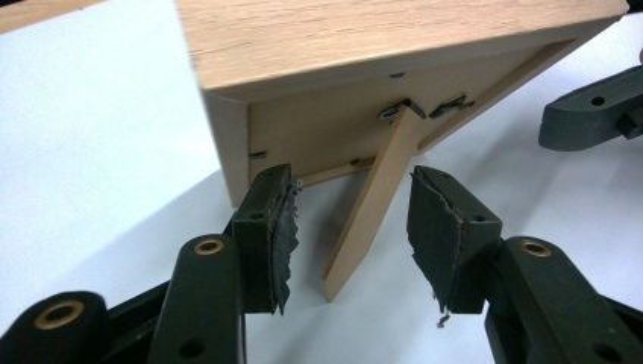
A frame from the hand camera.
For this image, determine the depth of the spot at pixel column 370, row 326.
About 0.141 m.
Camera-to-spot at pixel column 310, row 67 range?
About 0.064 m.
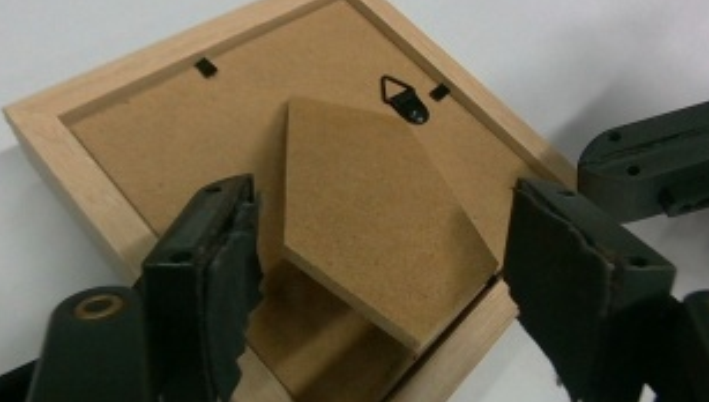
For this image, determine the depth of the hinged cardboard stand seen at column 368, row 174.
About 0.115 m.
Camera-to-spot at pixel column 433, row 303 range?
About 0.087 m.
